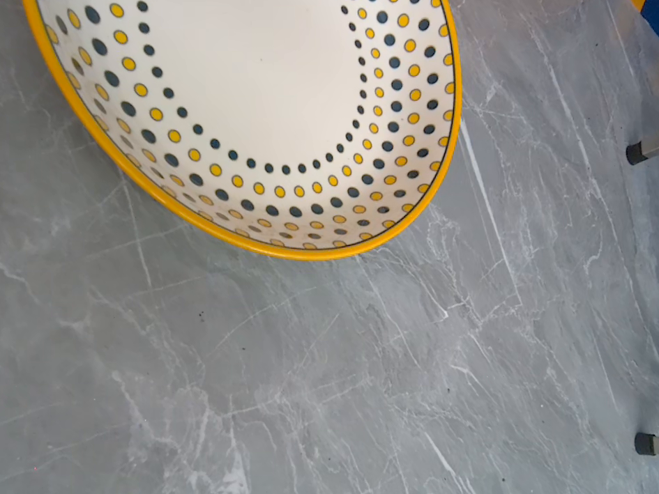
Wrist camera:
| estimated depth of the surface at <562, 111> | 38.1 centimetres. |
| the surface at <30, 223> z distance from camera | 17.9 centimetres. |
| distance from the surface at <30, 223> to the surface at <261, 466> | 13.4 centimetres. |
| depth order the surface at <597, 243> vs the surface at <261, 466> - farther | The surface at <597, 243>. |
